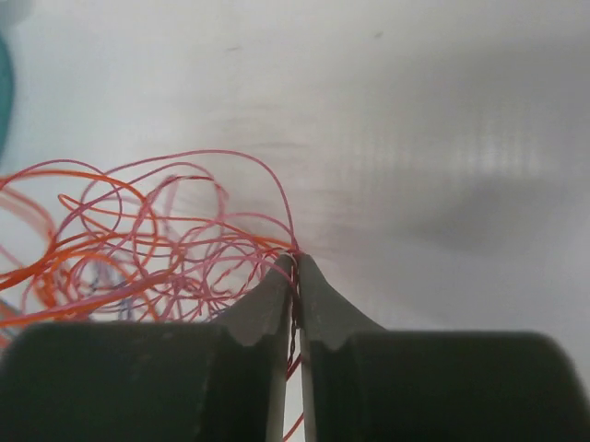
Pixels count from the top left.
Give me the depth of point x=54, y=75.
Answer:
33.2 centimeters
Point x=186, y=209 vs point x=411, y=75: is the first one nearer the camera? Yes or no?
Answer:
no
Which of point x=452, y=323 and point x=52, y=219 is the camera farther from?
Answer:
point x=52, y=219
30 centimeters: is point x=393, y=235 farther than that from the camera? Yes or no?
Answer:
no
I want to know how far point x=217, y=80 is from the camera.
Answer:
21.9 centimeters
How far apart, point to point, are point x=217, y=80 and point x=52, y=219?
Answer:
27.1 centimeters
